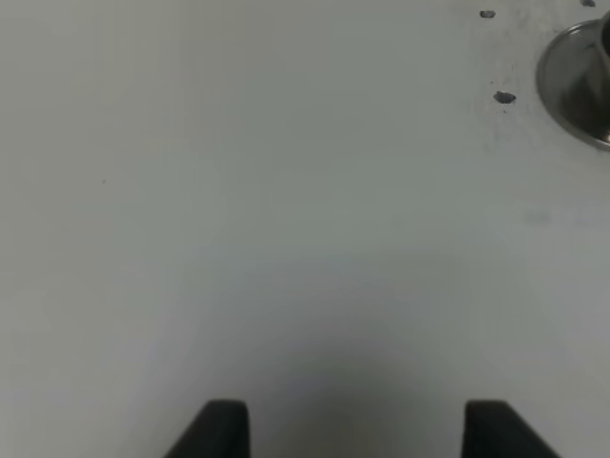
Depth ordering question: pixel x=264, y=38 in front of pixel x=158, y=387 relative to the camera?

no

Depth ordering question: pixel x=252, y=49 in front of pixel x=34, y=233 relative to the camera?

no

Depth ordering question: pixel x=584, y=390 in front of pixel x=346, y=108 relative to the camera?

yes

